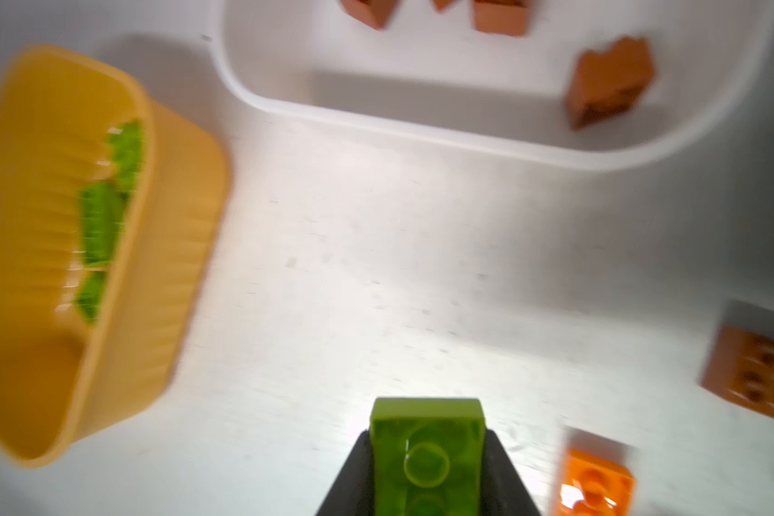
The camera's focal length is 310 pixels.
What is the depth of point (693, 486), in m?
0.157
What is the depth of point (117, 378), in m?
0.202
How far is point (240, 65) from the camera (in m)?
0.169
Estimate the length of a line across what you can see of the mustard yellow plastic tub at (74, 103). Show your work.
Physical span ~ 21.7 cm
Edges: (109, 66), (109, 425)
Span in pixels = 425 - 66 = 359 px
